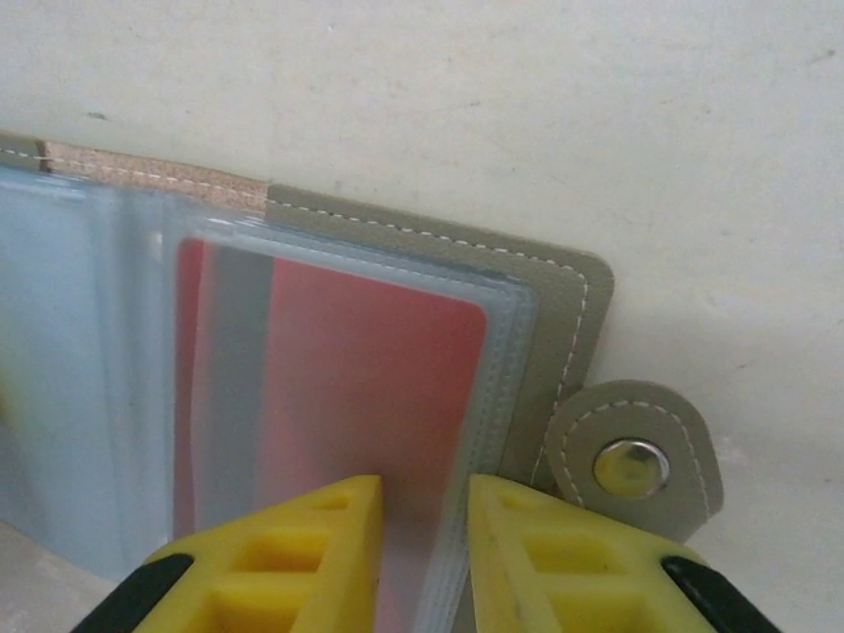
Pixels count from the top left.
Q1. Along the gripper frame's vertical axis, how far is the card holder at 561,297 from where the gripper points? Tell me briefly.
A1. The gripper should go 3.9 cm up.

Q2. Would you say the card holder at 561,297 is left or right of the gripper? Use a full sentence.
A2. Relative to the gripper, the card holder at 561,297 is on the right.

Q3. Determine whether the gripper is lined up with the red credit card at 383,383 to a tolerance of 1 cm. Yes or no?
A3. No

